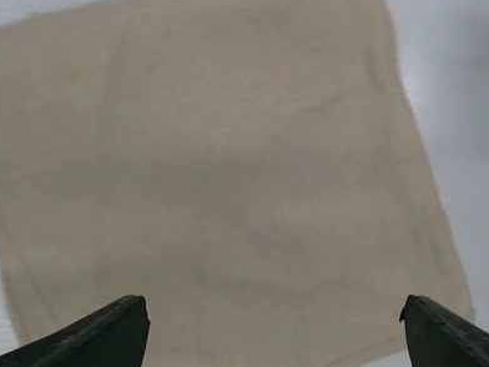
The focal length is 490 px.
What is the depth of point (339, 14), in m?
0.28
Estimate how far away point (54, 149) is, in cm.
25.3
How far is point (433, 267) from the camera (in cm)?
33.2
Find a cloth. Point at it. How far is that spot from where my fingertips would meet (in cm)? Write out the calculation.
Where the fingertips would meet: at (274, 305), depth ≈ 14.9 cm
Cloth: at (197, 144), depth ≈ 27.4 cm
Forward = object depth - fingertip depth = 27.4 - 14.9 = 12.5 cm
Right of the fingertips ≈ -4.8 cm
Down from the fingertips ≈ -7.6 cm
Total distance = sqrt(forward^2 + right^2 + down^2) = sqrt(12.5^2 + (-4.8)^2 + (-7.6)^2) = 15.4 cm
